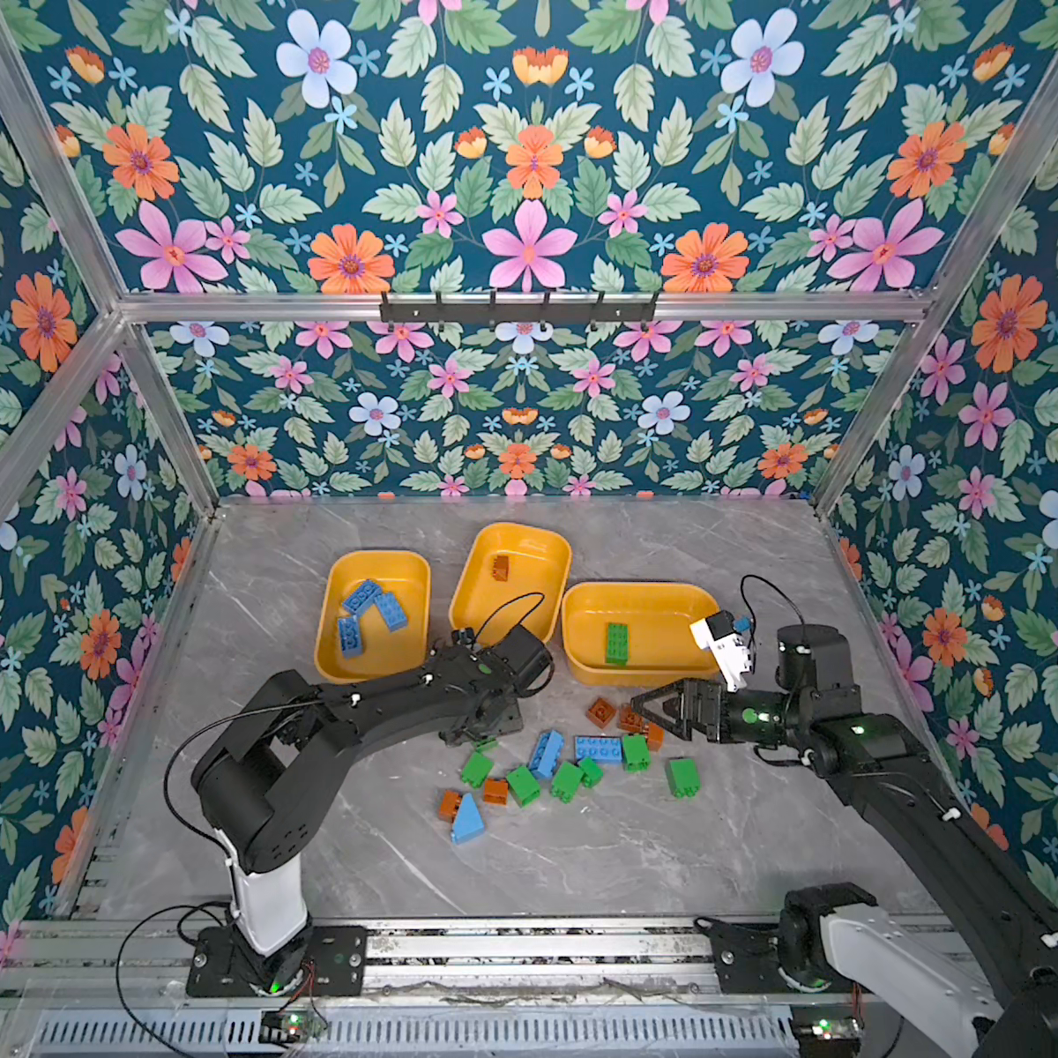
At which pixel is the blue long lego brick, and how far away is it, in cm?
(369, 590), 106.4 cm
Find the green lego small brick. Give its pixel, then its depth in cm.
(568, 778), 86.5 cm
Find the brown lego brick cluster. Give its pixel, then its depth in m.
(600, 711), 0.942 m
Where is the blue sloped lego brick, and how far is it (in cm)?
(467, 825), 83.0 cm
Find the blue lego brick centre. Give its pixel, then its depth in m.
(547, 744), 0.894 m
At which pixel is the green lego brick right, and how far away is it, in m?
(684, 777), 0.891 m
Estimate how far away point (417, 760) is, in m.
0.91
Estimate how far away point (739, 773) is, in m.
0.90
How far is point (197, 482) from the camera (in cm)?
120.3
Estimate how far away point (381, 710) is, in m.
0.54
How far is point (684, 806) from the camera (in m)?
0.87
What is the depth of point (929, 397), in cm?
97.8
